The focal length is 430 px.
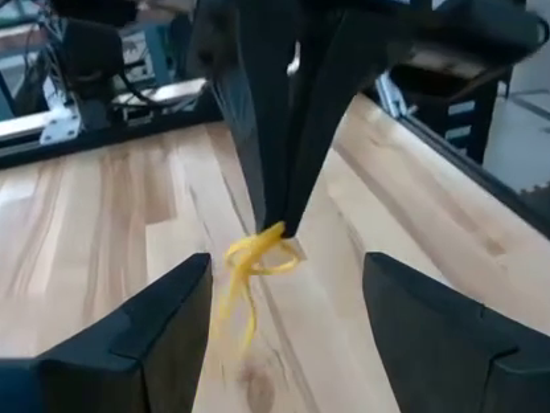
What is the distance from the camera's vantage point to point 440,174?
0.433 metres

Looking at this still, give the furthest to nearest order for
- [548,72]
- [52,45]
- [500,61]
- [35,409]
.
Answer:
[548,72]
[52,45]
[500,61]
[35,409]

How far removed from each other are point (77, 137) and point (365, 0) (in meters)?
0.498

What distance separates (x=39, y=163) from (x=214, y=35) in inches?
19.48

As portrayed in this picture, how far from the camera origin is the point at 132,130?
567mm

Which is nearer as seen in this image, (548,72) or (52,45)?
(52,45)

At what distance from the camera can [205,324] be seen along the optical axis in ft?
0.311

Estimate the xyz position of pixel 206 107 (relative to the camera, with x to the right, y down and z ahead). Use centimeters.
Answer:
(-9.4, -13.5, 58.2)

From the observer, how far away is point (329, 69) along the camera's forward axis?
0.143 metres

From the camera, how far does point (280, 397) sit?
10.31 inches

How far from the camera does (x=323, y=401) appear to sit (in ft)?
0.847

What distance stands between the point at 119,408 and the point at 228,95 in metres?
0.129

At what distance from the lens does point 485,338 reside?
0.213 feet

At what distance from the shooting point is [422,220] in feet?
1.248

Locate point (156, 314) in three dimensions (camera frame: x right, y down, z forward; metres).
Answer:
(-0.020, 0.018, 0.071)

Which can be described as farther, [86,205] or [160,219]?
[86,205]

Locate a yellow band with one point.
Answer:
(258, 261)

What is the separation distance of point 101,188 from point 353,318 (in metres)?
0.325
